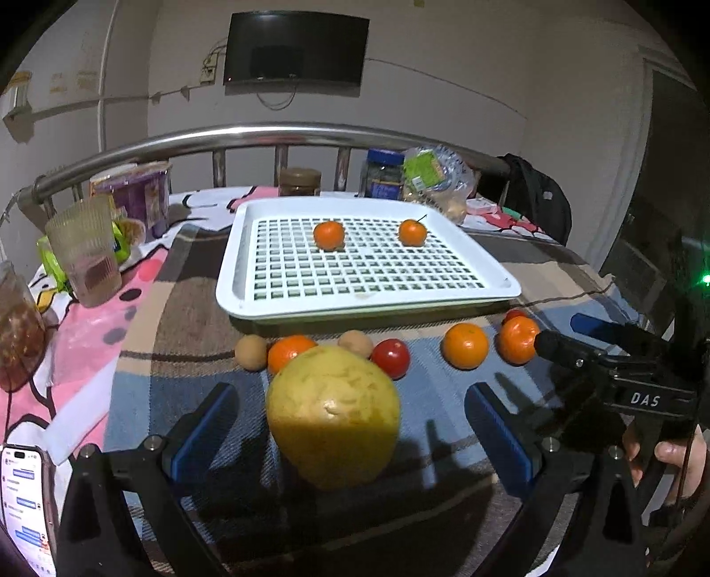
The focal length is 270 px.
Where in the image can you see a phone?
(25, 505)

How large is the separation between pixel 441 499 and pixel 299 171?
0.47m

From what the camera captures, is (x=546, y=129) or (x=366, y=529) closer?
(x=366, y=529)

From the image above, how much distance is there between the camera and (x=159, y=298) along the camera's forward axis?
21.8cm

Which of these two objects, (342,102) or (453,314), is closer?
(453,314)

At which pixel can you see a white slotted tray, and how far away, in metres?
(284, 306), 0.196 metres

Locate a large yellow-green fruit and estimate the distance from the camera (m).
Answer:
(332, 418), 0.107 m

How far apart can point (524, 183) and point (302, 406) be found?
0.89 meters

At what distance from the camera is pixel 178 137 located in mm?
415

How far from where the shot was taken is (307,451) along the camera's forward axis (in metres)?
0.10

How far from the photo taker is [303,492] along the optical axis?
0.422 ft

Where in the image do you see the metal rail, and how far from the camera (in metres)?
(266, 132), 0.474 metres

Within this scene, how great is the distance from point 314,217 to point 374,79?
146.6 cm

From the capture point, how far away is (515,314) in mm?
252

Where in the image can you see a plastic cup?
[84,253]

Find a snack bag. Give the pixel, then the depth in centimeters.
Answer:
(436,176), 44.7 centimeters

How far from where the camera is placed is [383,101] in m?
1.31

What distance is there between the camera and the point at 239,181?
1436 millimetres

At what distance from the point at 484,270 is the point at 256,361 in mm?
290

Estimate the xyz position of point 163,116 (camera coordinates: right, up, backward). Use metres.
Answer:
(-1.086, 1.096, -1.006)

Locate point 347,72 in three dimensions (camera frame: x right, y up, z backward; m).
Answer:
(-0.020, 1.283, -1.095)

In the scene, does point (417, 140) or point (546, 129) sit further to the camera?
point (546, 129)

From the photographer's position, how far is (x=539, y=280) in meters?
0.37
